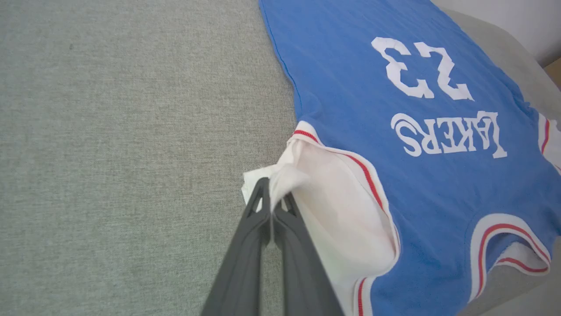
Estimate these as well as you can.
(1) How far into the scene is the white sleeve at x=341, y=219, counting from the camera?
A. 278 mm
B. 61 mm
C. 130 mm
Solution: C
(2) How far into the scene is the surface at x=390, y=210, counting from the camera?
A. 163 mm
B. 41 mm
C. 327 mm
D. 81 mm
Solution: A
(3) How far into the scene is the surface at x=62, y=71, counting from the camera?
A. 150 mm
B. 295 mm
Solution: A
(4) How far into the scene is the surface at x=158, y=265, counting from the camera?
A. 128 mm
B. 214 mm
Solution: A
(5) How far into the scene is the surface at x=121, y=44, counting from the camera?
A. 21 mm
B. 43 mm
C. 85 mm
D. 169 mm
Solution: D
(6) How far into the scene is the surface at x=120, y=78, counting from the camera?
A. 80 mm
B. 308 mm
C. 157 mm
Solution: C
